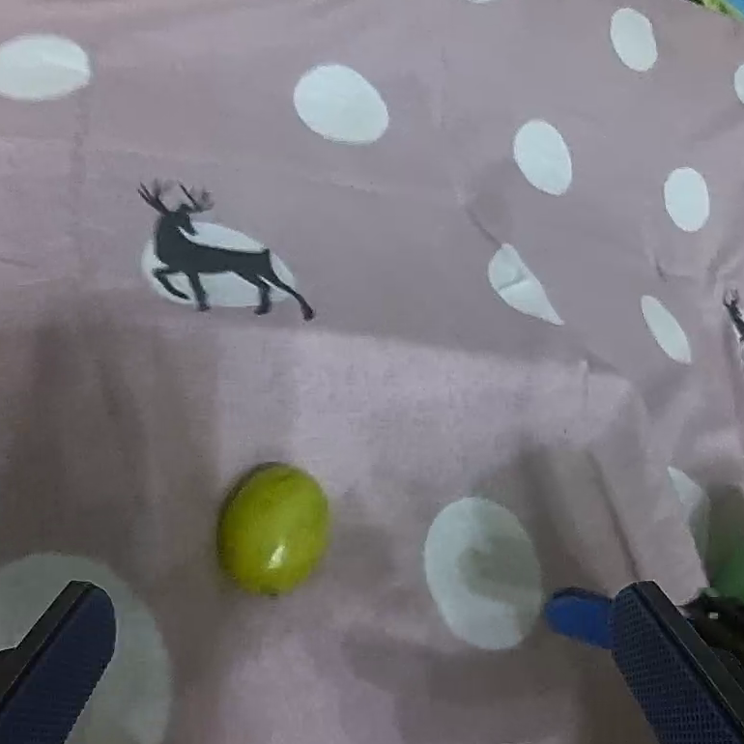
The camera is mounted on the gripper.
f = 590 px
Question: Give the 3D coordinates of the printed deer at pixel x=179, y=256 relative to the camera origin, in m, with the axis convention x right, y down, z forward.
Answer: (-0.083, -0.069, 0.250)

